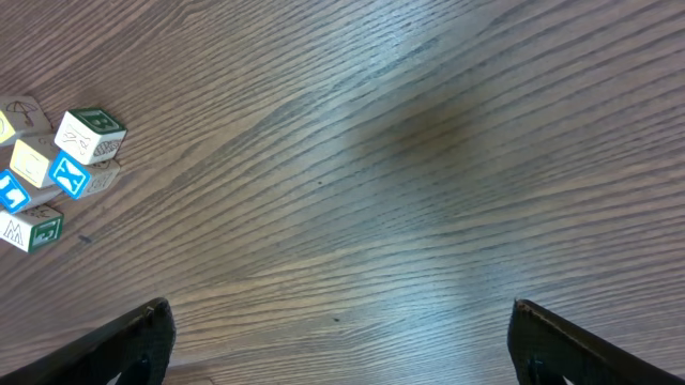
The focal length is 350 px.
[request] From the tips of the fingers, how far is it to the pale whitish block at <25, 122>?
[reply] About 0.32 m.
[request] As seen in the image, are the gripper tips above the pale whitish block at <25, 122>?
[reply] No.
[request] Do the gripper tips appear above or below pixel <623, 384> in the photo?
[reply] Above.
